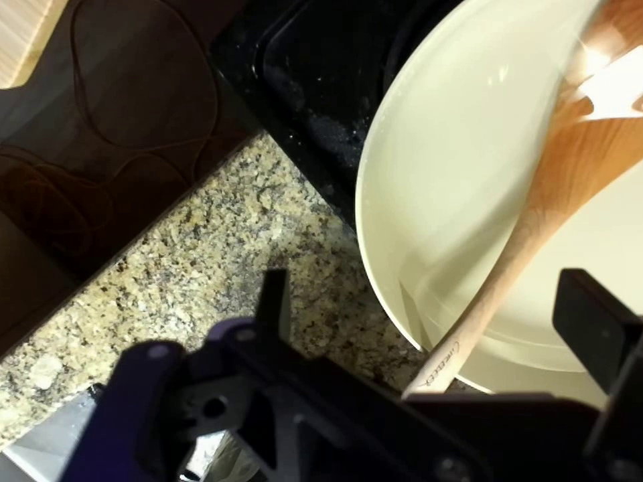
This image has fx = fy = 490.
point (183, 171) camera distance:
143 cm.
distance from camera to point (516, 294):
36 cm.
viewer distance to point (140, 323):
55 cm.
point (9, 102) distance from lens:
148 cm.
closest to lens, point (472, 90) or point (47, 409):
Point (472, 90).
